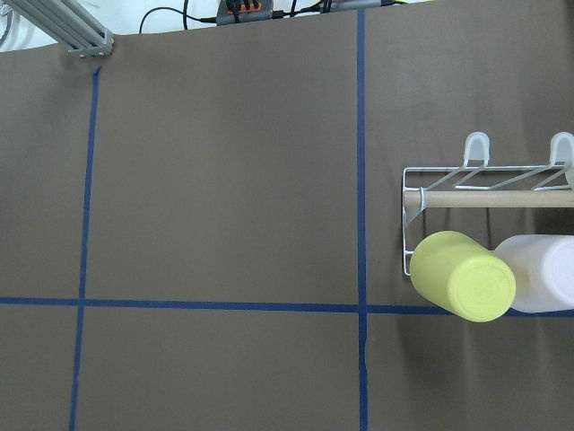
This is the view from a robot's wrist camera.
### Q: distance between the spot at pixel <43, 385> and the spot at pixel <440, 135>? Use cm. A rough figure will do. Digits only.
64

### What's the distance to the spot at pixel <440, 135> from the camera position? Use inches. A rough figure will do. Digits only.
21

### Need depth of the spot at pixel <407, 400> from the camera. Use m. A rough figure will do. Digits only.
0.49

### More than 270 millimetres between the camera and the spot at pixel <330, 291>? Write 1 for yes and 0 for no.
1

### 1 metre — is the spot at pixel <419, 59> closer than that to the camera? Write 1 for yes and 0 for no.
1

